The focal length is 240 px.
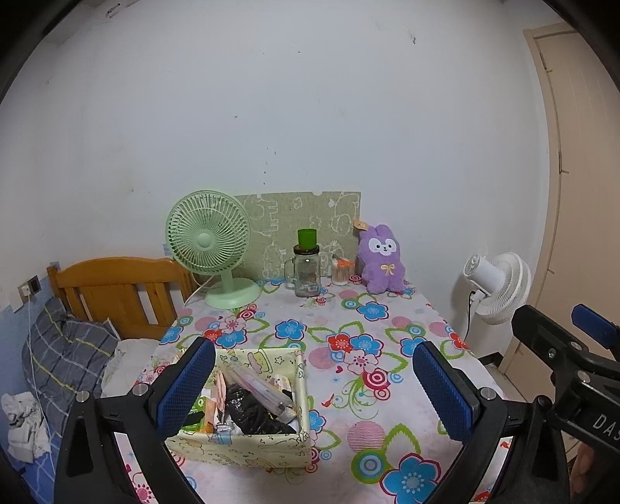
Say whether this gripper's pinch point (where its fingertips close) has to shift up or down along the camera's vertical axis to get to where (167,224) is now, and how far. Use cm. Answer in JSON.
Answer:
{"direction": "up", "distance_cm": 14.7}

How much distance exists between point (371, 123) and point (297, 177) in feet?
0.985

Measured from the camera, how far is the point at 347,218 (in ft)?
2.473

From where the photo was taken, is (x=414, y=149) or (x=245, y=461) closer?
(x=245, y=461)

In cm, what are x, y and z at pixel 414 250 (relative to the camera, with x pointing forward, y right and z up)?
(81.4, 37.1, 7.4)

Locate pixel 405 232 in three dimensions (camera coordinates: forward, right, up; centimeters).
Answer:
(78.6, 32.9, 13.5)

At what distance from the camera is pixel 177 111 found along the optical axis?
557mm

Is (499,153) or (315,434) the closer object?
(315,434)

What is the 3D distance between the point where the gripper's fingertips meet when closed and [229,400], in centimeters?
20.9

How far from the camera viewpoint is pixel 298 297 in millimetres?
682

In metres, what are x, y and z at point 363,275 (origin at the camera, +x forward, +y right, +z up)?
(0.711, 0.155, -0.014)

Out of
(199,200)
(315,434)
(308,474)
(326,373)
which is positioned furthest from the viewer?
(199,200)

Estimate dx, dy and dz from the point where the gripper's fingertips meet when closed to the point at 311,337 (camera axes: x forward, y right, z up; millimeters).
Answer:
(382, -1, -113)

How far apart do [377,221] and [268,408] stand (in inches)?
26.07

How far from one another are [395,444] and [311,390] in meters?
0.171

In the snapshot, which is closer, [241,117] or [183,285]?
[241,117]

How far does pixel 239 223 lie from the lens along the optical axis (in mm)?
527

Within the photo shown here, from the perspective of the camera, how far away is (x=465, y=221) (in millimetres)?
784

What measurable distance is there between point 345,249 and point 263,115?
51.5cm

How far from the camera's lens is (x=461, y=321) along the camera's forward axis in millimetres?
972

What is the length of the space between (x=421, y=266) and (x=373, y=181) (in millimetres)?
373

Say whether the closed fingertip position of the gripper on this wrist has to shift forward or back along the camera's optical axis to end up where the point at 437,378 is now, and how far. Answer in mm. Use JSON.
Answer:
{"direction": "back", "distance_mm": 51}

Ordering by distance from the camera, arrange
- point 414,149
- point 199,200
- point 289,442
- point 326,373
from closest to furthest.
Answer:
1. point 289,442
2. point 326,373
3. point 199,200
4. point 414,149

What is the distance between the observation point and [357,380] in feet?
1.278

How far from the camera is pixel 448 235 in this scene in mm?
802

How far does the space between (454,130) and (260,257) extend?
84.7 cm

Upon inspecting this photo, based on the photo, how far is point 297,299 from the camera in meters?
0.671
